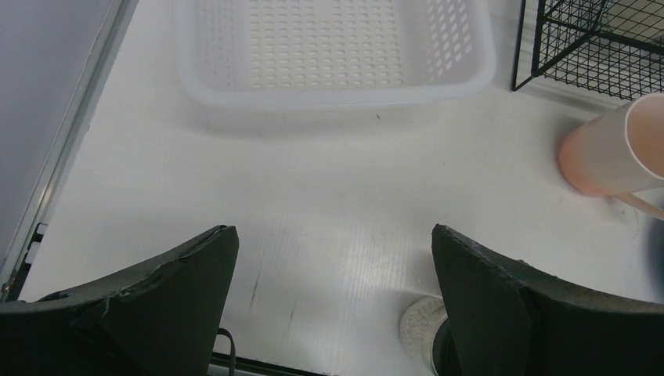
Operator: Would the NumPy slice img[:, :img.shape[1] // 2] include the pink mug?
Robot: no
Operator: If something struck the pink mug on its left as seen in the photo, would the pink mug move toward the middle or the edge of the frame?
Robot: the edge
